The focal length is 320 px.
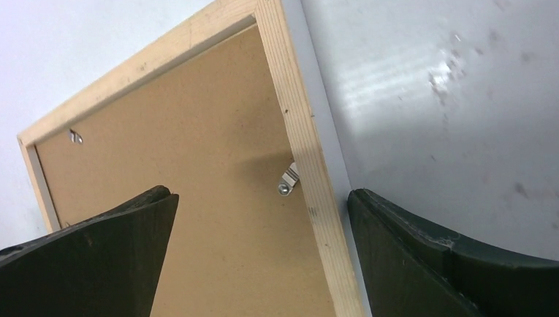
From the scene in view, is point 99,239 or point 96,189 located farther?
point 96,189

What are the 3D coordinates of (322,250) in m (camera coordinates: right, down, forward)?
(0.020, 0.043, 0.151)

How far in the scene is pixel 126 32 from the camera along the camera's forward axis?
0.23 meters

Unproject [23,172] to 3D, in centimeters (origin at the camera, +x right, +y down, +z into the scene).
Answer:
(-32.4, 1.8, 38.5)

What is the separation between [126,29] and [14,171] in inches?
12.55

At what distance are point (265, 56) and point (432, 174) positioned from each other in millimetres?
95

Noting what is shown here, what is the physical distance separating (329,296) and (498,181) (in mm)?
94

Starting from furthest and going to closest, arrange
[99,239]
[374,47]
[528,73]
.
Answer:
[374,47] → [528,73] → [99,239]

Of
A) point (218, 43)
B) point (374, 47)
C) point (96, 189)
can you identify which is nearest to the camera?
point (374, 47)

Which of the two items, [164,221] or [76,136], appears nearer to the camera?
[164,221]

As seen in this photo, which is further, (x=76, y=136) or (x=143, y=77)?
(x=76, y=136)

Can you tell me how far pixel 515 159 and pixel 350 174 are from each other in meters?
0.07

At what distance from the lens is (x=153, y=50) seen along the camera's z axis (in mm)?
189

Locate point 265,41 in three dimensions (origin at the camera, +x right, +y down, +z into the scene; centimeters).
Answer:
(-0.6, -5.4, 14.6)

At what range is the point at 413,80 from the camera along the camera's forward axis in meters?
0.14

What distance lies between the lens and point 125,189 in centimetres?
24.5

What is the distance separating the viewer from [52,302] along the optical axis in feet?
0.21

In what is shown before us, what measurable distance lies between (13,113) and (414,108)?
0.44 m

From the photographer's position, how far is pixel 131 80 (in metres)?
0.20

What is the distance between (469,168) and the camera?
132mm

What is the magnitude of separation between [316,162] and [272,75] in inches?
1.76

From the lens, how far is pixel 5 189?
435 millimetres

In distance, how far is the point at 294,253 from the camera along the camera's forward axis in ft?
0.56
